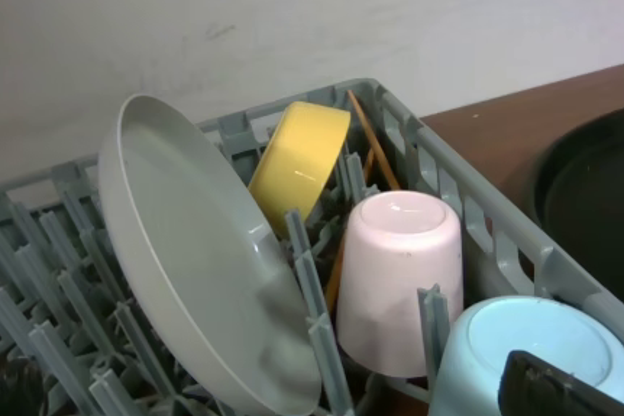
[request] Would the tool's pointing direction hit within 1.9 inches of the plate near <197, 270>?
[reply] no
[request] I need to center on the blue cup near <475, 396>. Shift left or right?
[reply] right
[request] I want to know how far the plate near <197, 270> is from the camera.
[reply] about 10.8 inches
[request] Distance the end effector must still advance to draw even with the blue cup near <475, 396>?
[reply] about 1.6 inches
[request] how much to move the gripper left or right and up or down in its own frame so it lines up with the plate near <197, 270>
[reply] left 1.8 inches, then down 3.1 inches
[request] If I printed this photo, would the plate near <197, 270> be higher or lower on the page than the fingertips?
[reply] higher
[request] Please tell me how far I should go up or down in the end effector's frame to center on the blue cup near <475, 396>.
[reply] down 1.9 inches
